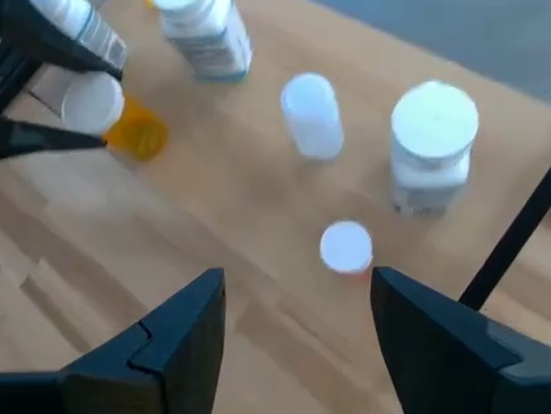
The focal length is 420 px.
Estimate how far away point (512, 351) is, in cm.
6.3
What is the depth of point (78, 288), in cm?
48.4
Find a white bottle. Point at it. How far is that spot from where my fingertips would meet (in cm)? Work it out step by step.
Where the fingertips would meet: at (307, 284), depth ~ 10.9 cm
White bottle: at (433, 113), depth ~ 19.8 cm
Forward = object depth - fingertip depth = 19.8 - 10.9 = 8.9 cm
Right of the fingertips ~ 6.9 cm
Down from the fingertips ~ -6.6 cm
Distance = sqrt(forward**2 + right**2 + down**2) = sqrt(8.9**2 + 6.9**2 + (-6.6)**2) = 13.1 cm
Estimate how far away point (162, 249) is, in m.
0.47
